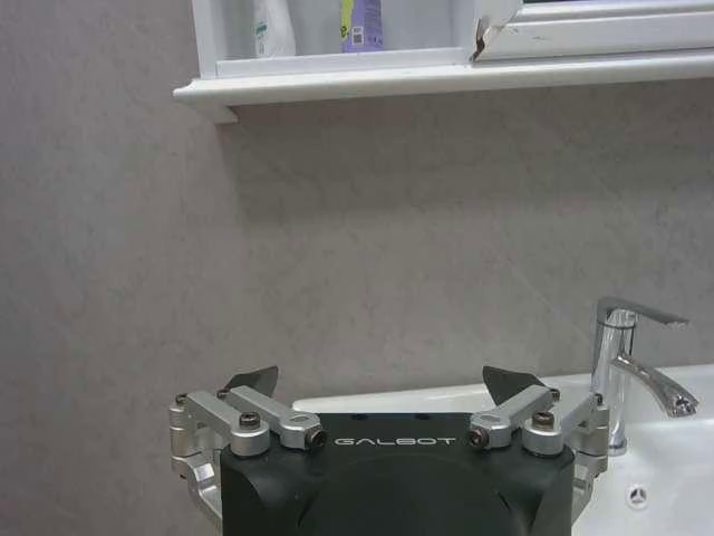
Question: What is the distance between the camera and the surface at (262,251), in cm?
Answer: About 57.3 cm.

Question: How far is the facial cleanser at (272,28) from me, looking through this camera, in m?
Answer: It's roughly 0.459 m from the lens.

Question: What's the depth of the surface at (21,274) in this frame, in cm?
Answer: Depth: 57.4 cm.

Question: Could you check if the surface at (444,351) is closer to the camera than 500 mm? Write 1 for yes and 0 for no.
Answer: 0

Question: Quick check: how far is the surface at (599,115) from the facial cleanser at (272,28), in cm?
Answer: I'd say 41.3 cm.

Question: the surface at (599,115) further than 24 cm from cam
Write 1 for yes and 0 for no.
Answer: 1

